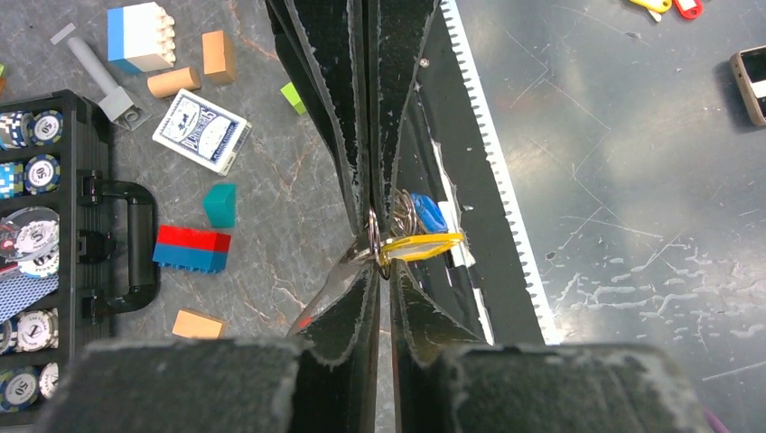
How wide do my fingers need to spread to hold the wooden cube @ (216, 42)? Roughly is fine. 3 centimetres
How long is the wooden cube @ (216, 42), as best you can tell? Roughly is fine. 6 centimetres
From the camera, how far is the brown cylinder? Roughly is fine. 43 centimetres
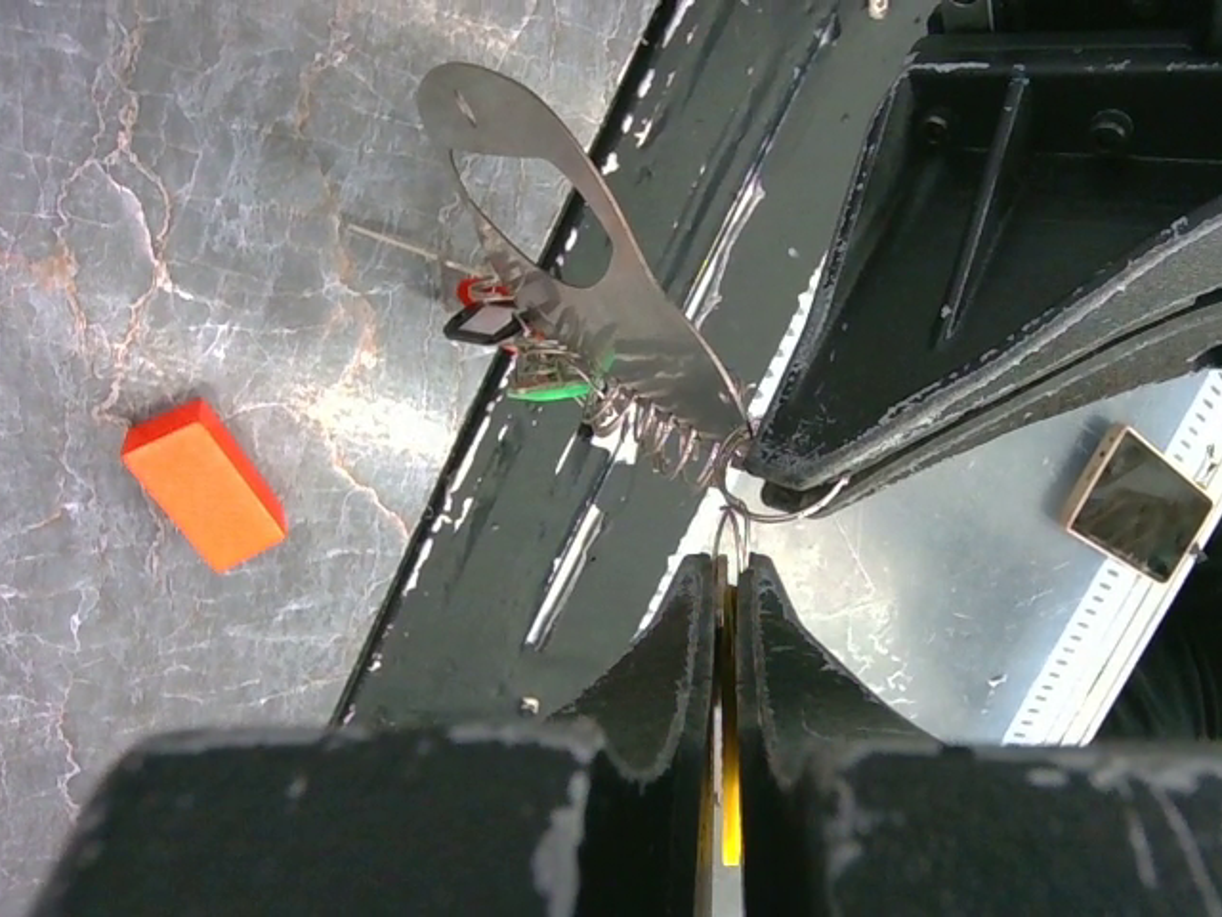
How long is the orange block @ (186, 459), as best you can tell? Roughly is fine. 5 centimetres
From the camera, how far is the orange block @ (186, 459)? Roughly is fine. 26 centimetres
